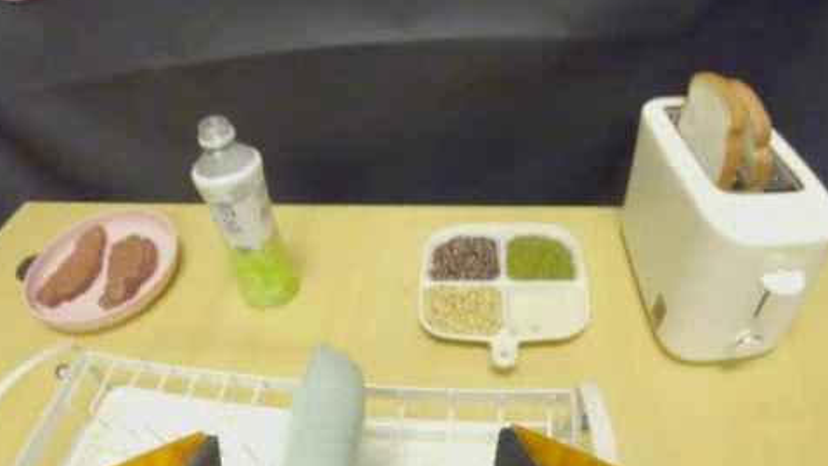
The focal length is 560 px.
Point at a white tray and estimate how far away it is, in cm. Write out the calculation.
Position in the image: (503, 283)
Endpoints: (418, 296), (588, 296)
Apparent size = 588 - 418 = 170 px
True size ≈ 17.4 cm
Distance from the camera = focal length × true size / apparent size = 560 × 17.4 / 170 = 57.3 cm
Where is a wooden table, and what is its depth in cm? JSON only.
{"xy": [764, 416], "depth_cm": 36.8}
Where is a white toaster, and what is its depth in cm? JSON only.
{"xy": [726, 252], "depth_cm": 35.2}
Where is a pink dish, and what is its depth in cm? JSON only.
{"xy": [103, 269], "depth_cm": 63.1}
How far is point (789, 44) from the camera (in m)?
0.523
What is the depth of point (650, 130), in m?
0.473
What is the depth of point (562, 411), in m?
0.400
